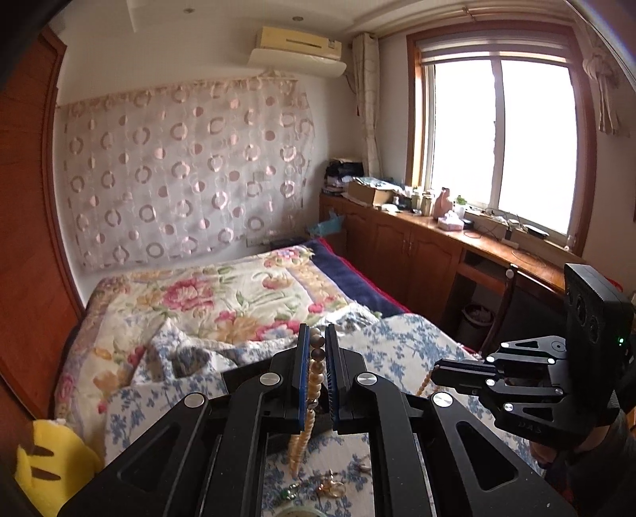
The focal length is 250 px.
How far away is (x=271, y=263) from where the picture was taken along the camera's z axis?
140.4 cm

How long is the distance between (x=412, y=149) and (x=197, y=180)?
1770mm

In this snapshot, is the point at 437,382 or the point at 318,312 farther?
the point at 318,312

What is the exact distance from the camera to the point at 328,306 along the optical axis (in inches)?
41.18

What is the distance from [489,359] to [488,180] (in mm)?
1803

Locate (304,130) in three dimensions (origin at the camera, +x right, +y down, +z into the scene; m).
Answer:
(-0.123, -1.272, 1.958)

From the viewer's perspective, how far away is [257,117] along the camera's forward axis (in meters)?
1.717

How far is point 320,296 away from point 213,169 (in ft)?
4.647

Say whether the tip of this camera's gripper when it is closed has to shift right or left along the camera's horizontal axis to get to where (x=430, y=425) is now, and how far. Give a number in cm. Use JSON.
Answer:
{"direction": "right", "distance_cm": 3.5}

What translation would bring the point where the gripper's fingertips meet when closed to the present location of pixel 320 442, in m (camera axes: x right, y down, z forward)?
(0.004, 0.201, 0.145)

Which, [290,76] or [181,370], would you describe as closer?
[181,370]

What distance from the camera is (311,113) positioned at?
1.923m

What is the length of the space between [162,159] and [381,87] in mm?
2011

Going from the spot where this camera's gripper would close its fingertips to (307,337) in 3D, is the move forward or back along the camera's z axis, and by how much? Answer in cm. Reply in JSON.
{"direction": "back", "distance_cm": 2.2}

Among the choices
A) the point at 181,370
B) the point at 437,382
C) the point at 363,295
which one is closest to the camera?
the point at 437,382

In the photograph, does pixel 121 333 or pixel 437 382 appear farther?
pixel 121 333

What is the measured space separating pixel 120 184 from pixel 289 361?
212.1cm

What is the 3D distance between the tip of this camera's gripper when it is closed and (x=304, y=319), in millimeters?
837

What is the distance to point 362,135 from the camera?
1.978 meters

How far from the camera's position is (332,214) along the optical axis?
2.191m

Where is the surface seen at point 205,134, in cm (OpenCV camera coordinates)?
(-89.2, -108.2, 158.2)

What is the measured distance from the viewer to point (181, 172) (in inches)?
63.47

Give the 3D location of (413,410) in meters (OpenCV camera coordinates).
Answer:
(0.031, 0.046, 0.066)

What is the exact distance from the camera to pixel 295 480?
222 mm

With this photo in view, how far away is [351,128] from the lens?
7.076 ft

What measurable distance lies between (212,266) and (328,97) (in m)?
1.882

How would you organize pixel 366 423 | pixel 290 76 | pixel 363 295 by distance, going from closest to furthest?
1. pixel 366 423
2. pixel 363 295
3. pixel 290 76
